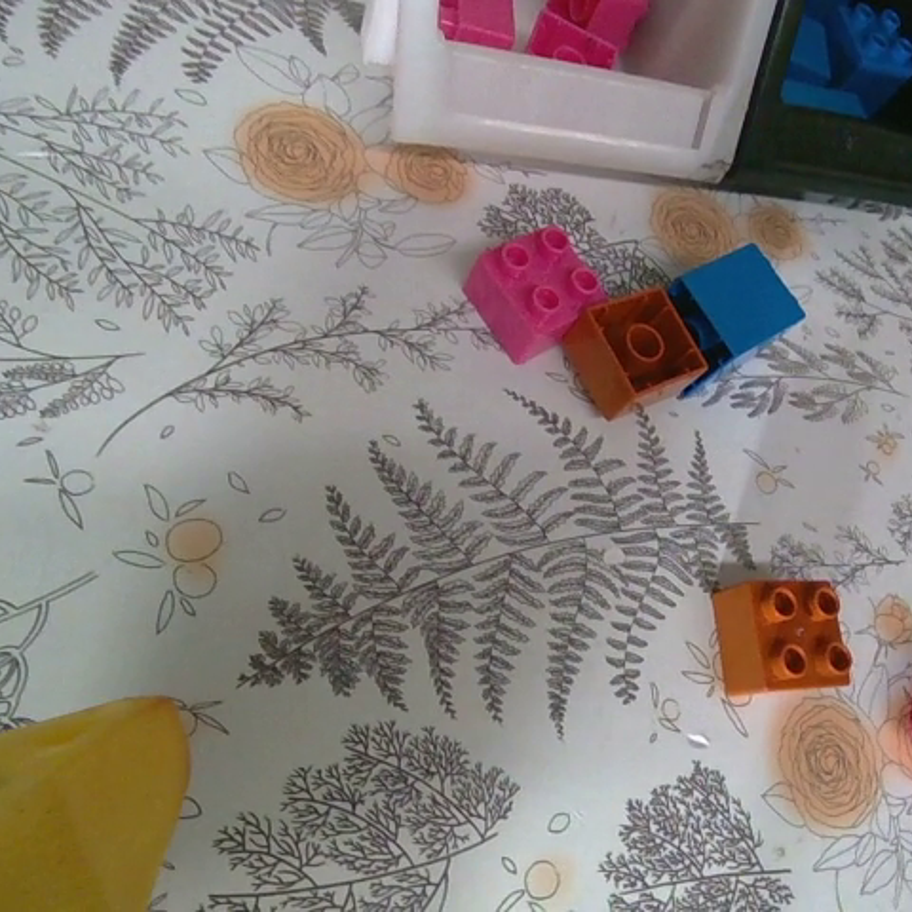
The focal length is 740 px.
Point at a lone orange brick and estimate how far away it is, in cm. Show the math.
Location: (783, 635)
Opposite edges: (719, 641), (840, 629)
Size in the image = sqrt((840 - 719)**2 + (641 - 629)**2) = 122 px
True size ~ 3.6 cm
Distance = focal length * true size / size in the image = 740 * 3.6 / 122 = 21.8 cm
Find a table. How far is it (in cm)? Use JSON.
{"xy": [208, 420], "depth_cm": 19.5}
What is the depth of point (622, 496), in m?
0.234
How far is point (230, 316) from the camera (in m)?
0.208
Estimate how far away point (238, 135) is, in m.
0.229
